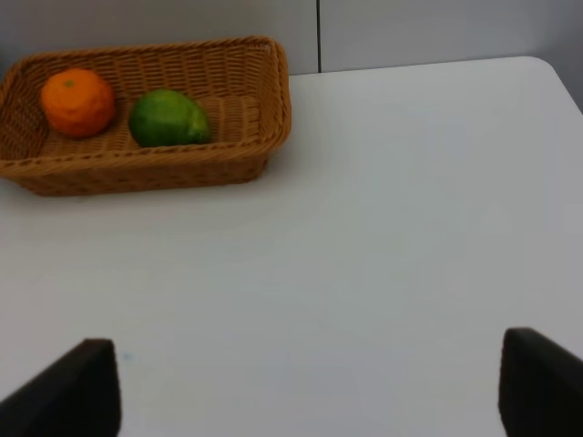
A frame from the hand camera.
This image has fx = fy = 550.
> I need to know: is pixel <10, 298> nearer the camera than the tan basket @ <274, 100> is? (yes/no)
yes
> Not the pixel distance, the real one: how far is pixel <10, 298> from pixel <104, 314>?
The actual distance between pixel <10, 298> and pixel <104, 314> is close to 8.7 cm.
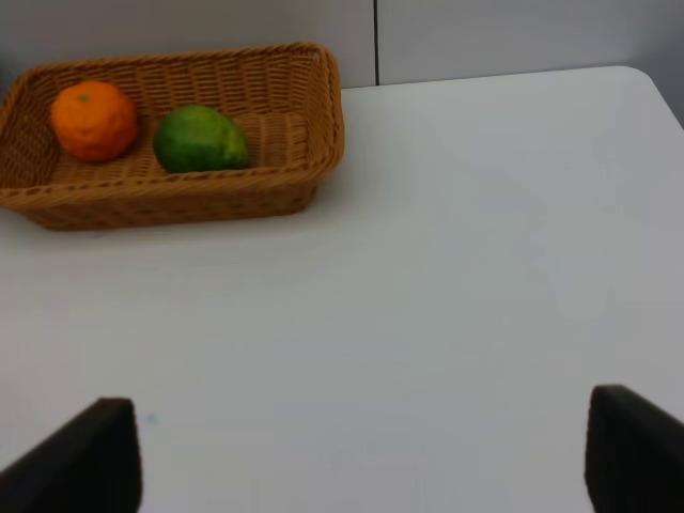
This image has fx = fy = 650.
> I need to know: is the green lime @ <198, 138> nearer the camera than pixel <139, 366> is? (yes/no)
no
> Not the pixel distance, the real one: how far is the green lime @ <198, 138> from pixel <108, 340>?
The actual distance between the green lime @ <198, 138> and pixel <108, 340> is close to 18.1 cm.
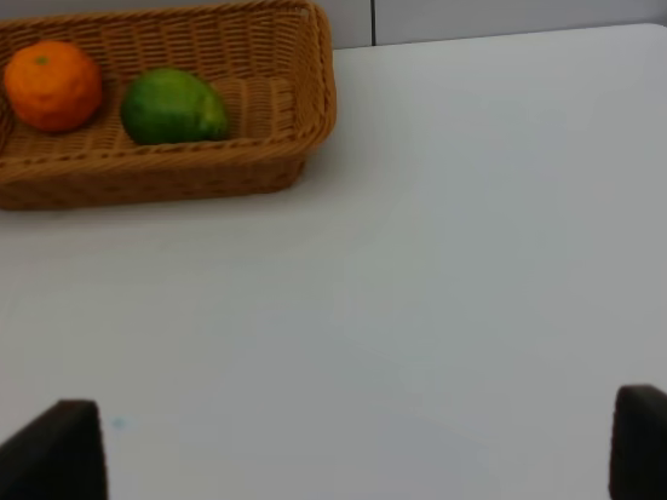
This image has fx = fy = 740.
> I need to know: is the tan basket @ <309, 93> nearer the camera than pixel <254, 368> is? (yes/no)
no
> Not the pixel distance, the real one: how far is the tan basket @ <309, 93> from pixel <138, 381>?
The actual distance between the tan basket @ <309, 93> and pixel <138, 381> is close to 26.6 cm.
